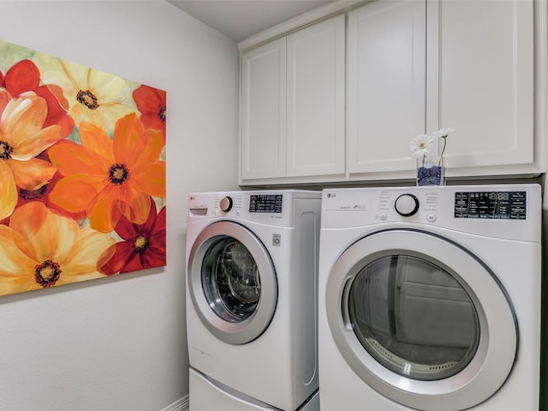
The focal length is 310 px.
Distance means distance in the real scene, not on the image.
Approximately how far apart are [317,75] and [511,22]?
2.84 feet

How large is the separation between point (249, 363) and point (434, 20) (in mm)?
1730

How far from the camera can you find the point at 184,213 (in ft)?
5.93

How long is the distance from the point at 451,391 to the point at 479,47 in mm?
1323

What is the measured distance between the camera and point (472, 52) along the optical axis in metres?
1.34

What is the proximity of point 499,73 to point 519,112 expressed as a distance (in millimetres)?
179

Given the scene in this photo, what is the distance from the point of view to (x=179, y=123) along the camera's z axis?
1776 mm

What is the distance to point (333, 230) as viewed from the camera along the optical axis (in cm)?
119

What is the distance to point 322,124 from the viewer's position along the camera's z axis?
176cm

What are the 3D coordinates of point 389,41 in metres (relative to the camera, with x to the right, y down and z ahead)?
(0.56, -0.80, 1.53)

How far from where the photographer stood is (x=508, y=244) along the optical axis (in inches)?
36.0

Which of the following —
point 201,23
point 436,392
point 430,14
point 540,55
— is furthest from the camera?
point 201,23

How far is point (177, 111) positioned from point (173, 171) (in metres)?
0.35

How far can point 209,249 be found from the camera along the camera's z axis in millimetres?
1574

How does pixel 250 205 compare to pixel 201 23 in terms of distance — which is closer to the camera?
pixel 250 205

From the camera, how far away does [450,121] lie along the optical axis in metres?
1.39

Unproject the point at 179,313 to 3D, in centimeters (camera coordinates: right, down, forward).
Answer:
(-55, 62, 178)

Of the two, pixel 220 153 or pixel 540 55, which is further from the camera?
pixel 220 153

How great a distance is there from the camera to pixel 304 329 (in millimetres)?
1316

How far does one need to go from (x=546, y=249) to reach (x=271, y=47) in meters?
1.73

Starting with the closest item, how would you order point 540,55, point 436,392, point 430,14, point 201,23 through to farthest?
point 436,392 → point 540,55 → point 430,14 → point 201,23

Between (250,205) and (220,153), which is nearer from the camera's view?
(250,205)

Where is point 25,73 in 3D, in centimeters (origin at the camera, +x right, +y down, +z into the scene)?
(-95, -50, 117)
